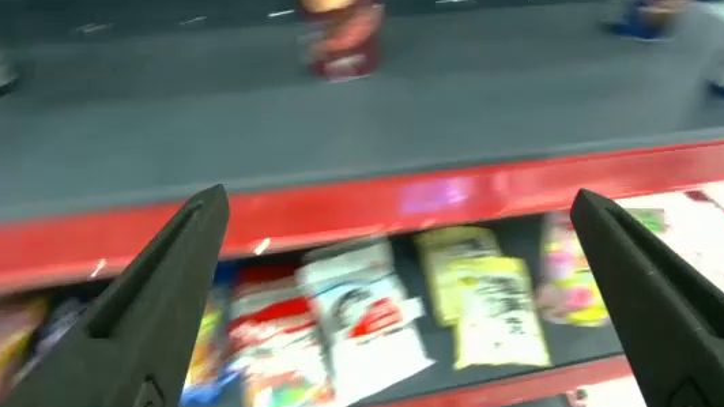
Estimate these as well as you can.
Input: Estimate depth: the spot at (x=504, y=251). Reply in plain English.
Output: That's 77.0 cm.
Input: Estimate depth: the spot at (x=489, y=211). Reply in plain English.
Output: That's 32.7 cm.
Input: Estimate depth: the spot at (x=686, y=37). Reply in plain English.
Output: That's 48.4 cm.
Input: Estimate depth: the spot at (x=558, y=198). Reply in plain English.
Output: That's 33.3 cm.
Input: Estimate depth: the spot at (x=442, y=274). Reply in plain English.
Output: That's 71.6 cm.
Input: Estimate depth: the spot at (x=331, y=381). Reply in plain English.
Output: That's 60.2 cm.
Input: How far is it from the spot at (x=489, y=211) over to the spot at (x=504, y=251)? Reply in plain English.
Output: That's roughly 47.5 cm.
